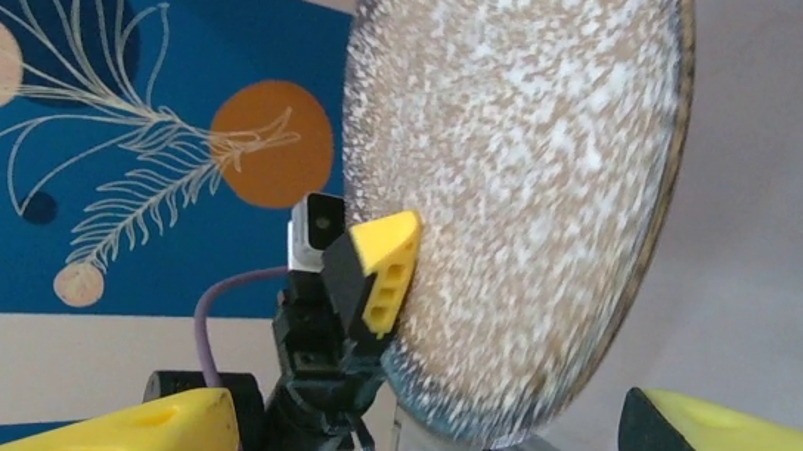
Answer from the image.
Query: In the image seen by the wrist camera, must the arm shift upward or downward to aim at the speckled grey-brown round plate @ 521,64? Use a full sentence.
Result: Aiming the end effector at the speckled grey-brown round plate @ 521,64 requires, in the camera image, a move up.
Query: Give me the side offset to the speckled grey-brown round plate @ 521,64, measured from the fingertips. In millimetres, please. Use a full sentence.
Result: The sideways correction needed to align the end effector with the speckled grey-brown round plate @ 521,64 is 35 millimetres right.
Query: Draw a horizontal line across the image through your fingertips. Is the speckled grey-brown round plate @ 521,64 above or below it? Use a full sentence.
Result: In the image, the speckled grey-brown round plate @ 521,64 is above the fingertips.
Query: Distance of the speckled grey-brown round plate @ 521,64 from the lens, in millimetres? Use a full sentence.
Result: Along the camera's viewing axis, the speckled grey-brown round plate @ 521,64 is 221 millimetres out.
